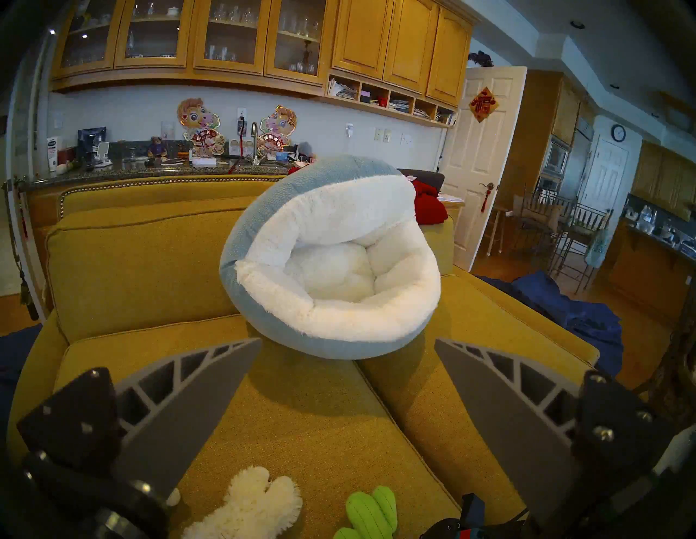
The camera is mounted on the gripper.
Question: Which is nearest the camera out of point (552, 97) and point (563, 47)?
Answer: Point (563, 47)

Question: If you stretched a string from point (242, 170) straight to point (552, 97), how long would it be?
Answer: Around 3.56 m

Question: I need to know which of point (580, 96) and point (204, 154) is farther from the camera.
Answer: Point (580, 96)

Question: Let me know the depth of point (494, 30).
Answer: Around 1.92 m

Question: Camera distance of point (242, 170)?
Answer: Around 1.35 m

